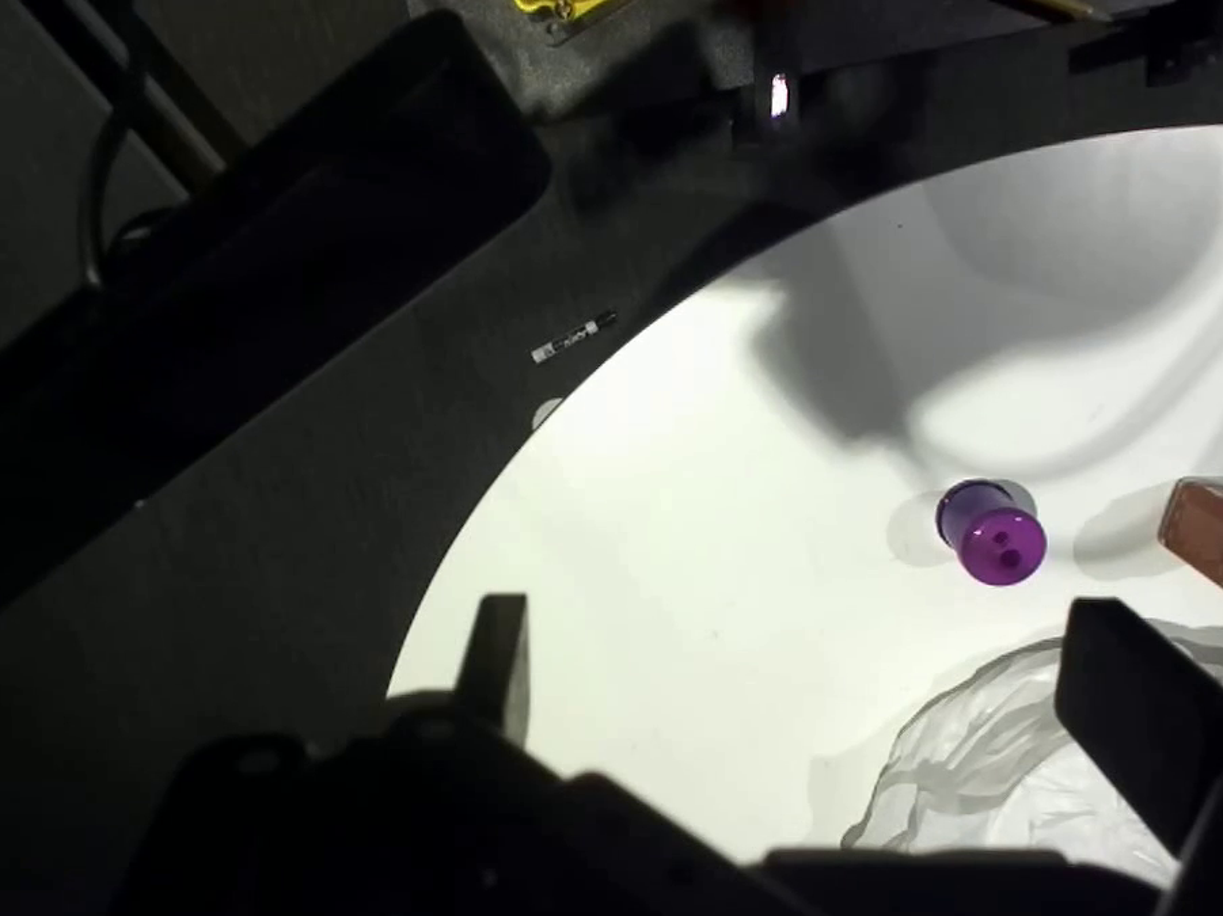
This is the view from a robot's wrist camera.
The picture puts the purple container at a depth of 52.1 cm.
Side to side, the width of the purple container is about 4.4 cm.
